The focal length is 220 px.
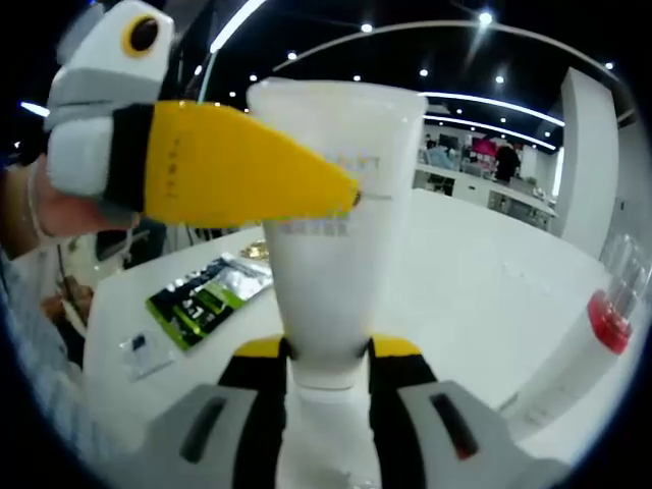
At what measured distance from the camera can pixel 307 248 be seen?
6.4 cm

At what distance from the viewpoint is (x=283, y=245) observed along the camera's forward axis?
0.07 m

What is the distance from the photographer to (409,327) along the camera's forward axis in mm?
202

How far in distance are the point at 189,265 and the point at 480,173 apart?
14.351 ft

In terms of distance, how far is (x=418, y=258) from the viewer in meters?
0.34

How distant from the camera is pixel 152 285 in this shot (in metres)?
0.23

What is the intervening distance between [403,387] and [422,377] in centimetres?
1.2

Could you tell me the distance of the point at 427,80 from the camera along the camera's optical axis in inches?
120.40

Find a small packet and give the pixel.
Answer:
(143, 351)

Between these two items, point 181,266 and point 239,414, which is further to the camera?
point 181,266

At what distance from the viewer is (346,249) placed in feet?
0.21

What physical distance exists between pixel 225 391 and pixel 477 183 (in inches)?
92.42

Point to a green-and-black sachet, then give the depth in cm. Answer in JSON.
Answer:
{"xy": [204, 295], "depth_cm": 22.6}

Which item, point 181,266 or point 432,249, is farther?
point 432,249

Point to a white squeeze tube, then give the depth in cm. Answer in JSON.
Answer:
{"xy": [326, 255], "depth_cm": 6.5}

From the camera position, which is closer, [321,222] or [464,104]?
[321,222]

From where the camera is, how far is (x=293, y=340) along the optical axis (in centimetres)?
9.3

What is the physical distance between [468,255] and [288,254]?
1.308 ft

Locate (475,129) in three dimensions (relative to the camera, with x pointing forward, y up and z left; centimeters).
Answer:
(384.9, 284.7, -371.4)

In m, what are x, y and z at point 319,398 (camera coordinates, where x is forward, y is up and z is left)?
(0.125, -0.114, 0.006)
